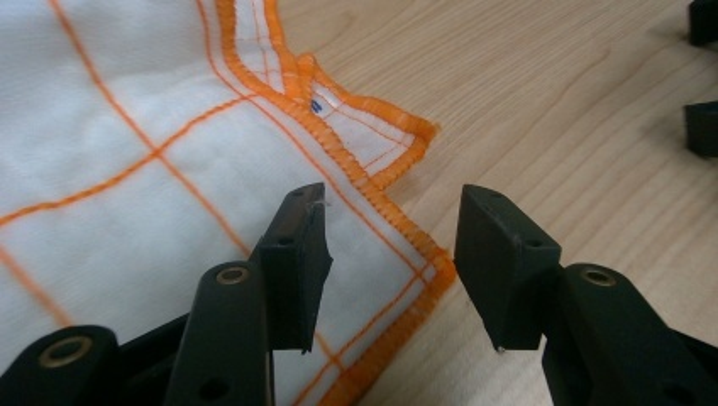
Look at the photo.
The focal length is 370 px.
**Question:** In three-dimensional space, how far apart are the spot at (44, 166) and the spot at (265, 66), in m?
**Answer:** 0.088

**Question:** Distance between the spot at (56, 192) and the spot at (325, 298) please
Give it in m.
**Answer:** 0.097

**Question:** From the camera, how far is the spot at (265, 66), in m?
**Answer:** 0.157

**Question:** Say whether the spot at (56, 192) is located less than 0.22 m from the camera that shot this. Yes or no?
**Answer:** yes

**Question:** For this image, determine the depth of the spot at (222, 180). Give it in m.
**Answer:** 0.115

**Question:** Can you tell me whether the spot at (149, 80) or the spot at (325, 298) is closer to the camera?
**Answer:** spot at (325, 298)

